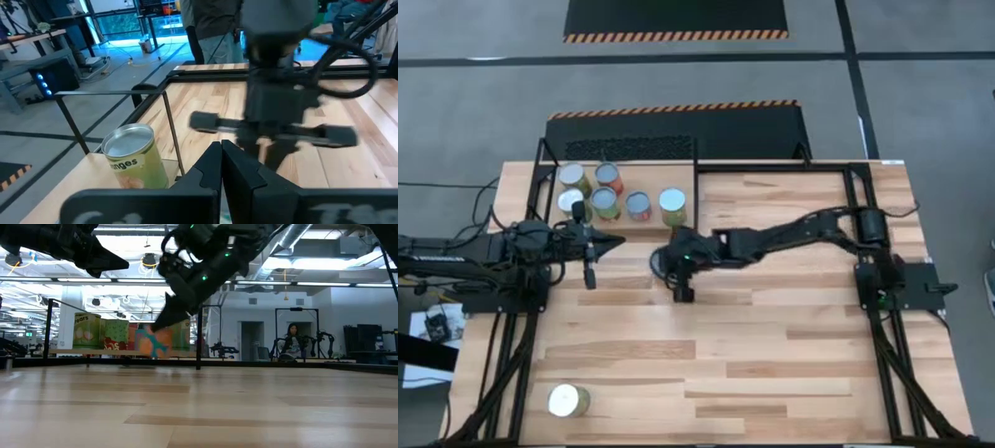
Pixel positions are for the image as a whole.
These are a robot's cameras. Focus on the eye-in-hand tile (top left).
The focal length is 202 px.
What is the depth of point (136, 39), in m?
4.925
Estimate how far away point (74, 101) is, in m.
2.973
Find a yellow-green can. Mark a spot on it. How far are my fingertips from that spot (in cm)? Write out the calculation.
Where the fingertips would meet: at (219, 149), depth ≈ 11.0 cm
Yellow-green can: at (131, 155), depth ≈ 23.7 cm
Ahead = object depth − fingertip depth = 23.7 − 11.0 = 12.7 cm
Right of the fingertips ≈ -9.1 cm
Down from the fingertips ≈ 3.0 cm
Distance = √(ahead² + right² + down²) = √(12.7² + (-9.1)² + 3.0²) = 15.9 cm
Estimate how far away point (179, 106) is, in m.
0.610
